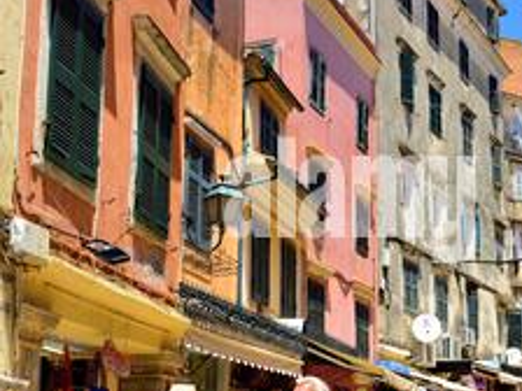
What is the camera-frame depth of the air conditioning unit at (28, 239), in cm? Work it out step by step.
Edges: (26, 219), (26, 262)
Real size parallel to the image plane ≈ 30.2 cm
Size in pixels = 262 - 219 = 43 px
Focal length ≈ 1030 px
Depth = focal length × real size / size in pixels = 1030 × 30.2 / 43 = 723.4 cm
